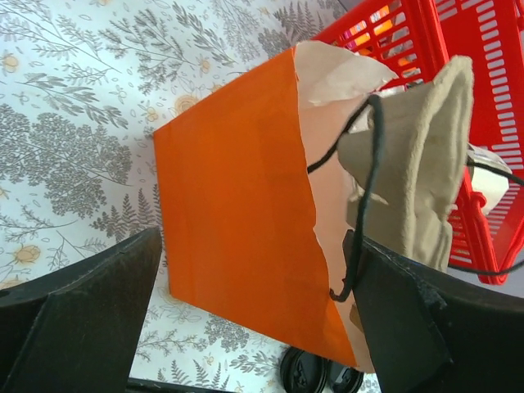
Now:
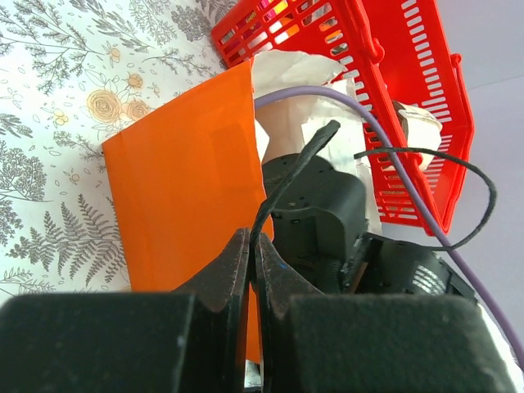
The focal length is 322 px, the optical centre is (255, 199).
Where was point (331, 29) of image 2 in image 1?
[408, 65]
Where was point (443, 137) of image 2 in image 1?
[511, 185]
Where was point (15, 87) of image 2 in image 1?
[122, 85]
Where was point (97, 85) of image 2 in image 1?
[185, 91]
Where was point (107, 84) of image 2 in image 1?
[194, 91]
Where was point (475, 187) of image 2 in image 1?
out of view
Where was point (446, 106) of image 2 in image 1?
[519, 152]
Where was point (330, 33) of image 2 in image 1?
[407, 69]
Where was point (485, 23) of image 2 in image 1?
out of view
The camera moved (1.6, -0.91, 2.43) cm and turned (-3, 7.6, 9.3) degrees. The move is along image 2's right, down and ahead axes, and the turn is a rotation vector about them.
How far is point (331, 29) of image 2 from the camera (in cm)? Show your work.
In image 1: (408, 65)
Lens distortion: small
Corrected for the turn = (408, 65) rotated by (3, -7.6, -9.3) degrees = (338, 33)
Disparity in x = 338 - 331 = 7 px, too small to triangulate
Depth ≈ 36.2 cm
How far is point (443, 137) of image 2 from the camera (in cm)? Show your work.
In image 1: (511, 185)
Lens distortion: small
Corrected for the turn = (511, 185) rotated by (3, -7.6, -9.3) degrees = (443, 135)
Disparity in y = 135 - 137 = -2 px, too small to triangulate
Depth ≈ 64.4 cm
